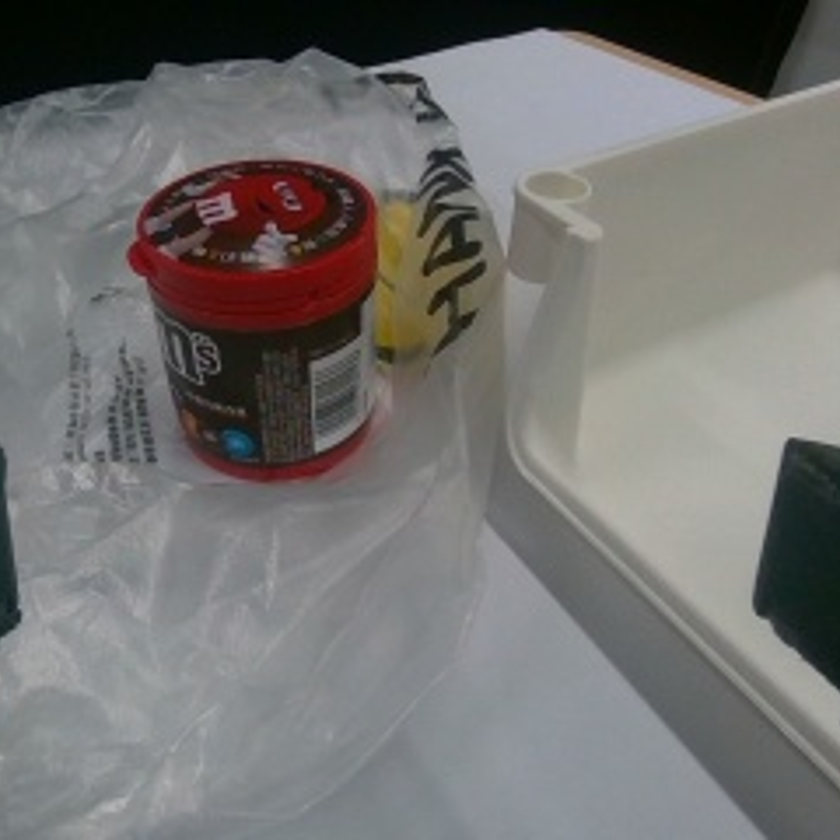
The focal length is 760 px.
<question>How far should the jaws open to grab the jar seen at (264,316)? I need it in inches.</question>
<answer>2.2 in</answer>
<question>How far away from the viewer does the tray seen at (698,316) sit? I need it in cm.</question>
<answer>26.6 cm</answer>
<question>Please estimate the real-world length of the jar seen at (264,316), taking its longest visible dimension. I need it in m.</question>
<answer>0.091 m</answer>
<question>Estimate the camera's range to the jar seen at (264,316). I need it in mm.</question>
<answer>188 mm</answer>
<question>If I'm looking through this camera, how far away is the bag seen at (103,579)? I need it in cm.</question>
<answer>16.9 cm</answer>
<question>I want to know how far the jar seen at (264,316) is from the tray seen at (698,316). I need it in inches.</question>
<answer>6.5 in</answer>
